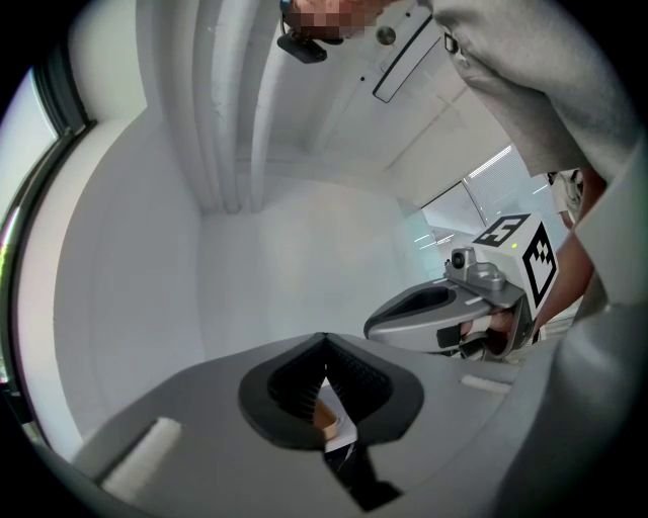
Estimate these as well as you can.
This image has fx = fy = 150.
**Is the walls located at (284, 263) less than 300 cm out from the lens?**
yep

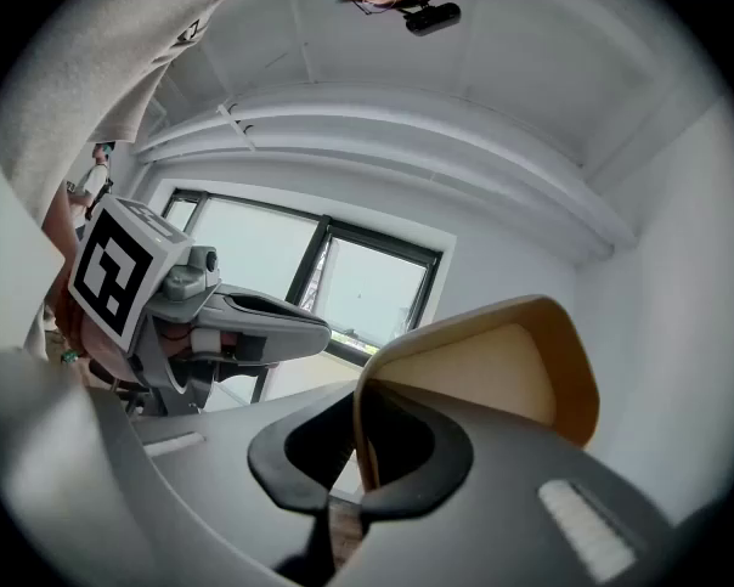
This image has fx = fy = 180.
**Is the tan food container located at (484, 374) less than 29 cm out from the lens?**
yep

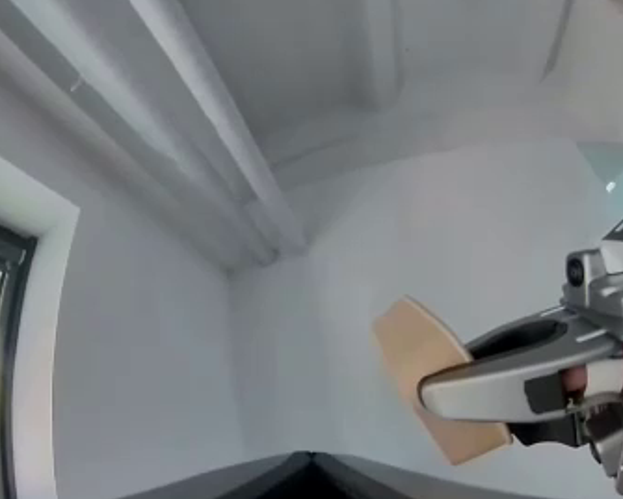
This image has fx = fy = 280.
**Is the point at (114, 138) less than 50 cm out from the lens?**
nope

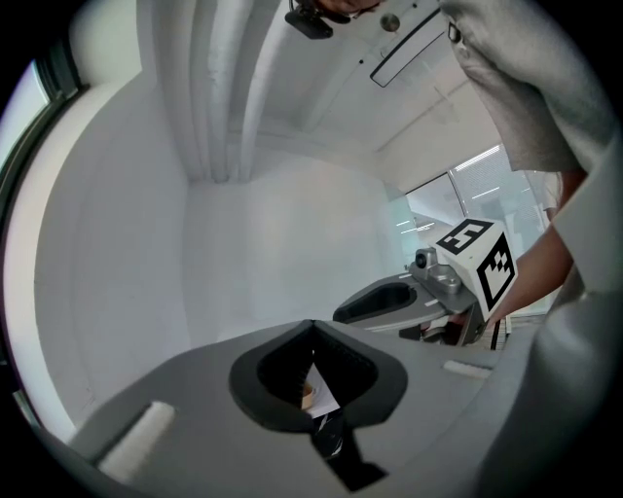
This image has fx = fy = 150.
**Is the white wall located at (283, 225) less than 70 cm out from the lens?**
nope

